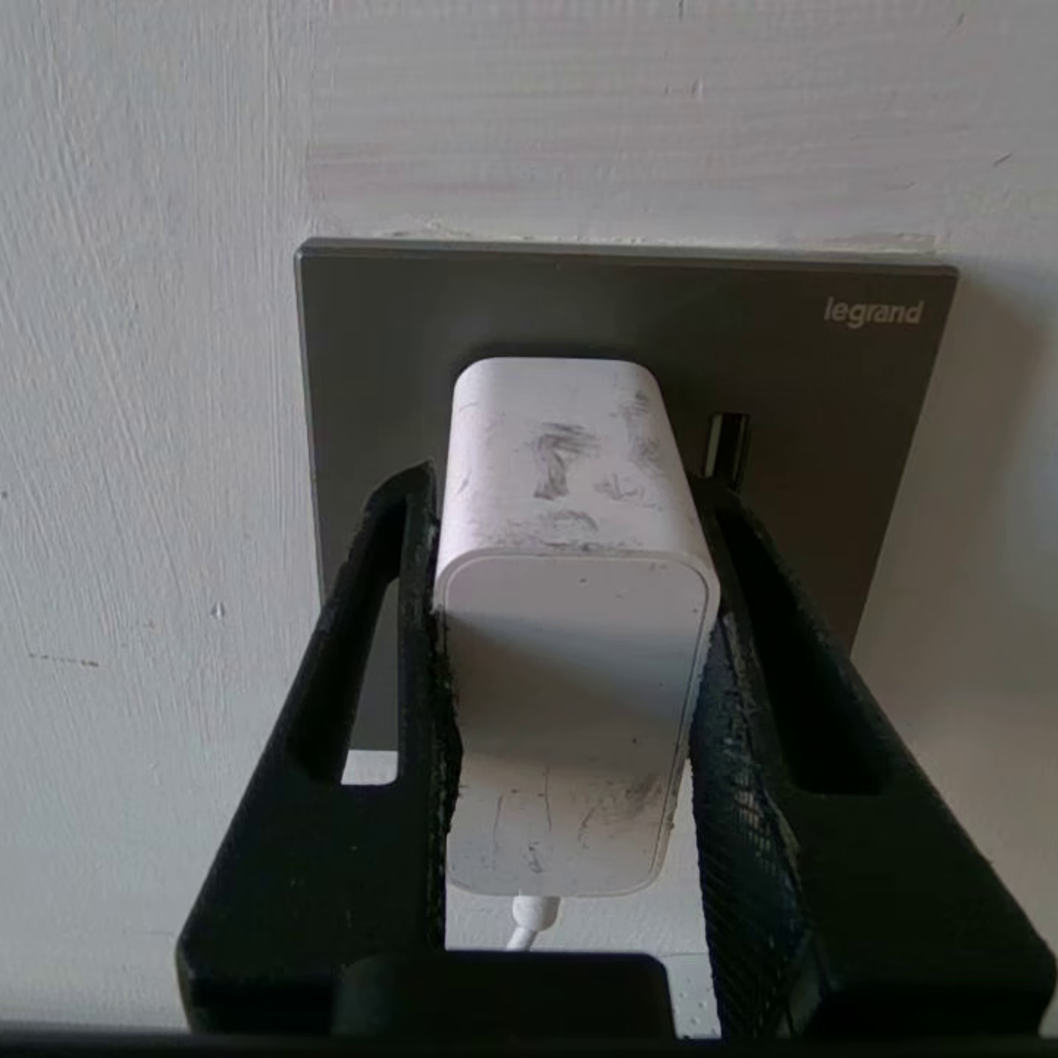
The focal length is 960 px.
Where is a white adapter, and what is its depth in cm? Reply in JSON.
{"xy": [576, 588], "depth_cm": 10.0}
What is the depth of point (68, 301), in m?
0.14
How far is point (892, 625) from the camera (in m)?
0.16
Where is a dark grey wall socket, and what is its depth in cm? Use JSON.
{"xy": [823, 381], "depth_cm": 13.4}
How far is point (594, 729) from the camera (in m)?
0.11
